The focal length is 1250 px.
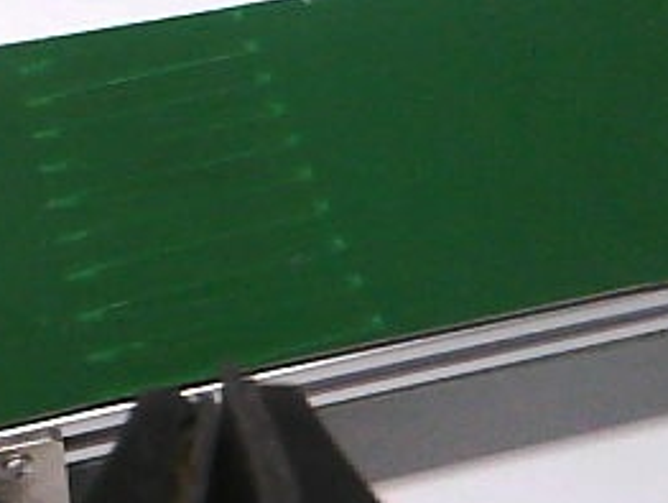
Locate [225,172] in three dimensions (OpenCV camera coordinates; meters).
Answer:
(-0.033, -0.024, 0.378)

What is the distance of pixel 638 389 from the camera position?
0.401m

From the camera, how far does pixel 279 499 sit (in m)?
0.096

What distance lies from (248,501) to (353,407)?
10.01 inches

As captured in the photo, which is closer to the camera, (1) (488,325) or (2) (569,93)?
(1) (488,325)

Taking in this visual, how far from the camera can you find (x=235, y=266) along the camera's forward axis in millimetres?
356

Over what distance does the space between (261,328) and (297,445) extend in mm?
237

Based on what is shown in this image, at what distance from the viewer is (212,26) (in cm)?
42.2

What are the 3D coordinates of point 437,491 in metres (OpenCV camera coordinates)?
(0.031, 0.073, 0.394)

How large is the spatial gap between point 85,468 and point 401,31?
0.182m

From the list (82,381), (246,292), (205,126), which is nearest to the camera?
(82,381)

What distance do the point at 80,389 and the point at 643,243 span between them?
0.544ft

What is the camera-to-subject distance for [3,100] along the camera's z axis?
1.286ft

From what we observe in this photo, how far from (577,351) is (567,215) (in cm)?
3.9

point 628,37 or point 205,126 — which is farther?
point 628,37

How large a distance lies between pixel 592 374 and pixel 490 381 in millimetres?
35

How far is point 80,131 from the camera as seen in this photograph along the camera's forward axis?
0.386 meters

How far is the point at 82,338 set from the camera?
0.335 metres

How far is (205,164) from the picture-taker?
14.96 inches

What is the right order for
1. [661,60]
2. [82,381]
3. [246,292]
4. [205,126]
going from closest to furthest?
[82,381] < [246,292] < [205,126] < [661,60]

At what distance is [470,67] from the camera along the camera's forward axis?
1.364 feet

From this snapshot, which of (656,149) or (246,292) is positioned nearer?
(246,292)

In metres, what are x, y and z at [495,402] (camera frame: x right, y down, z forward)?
(0.047, 0.044, 0.379)
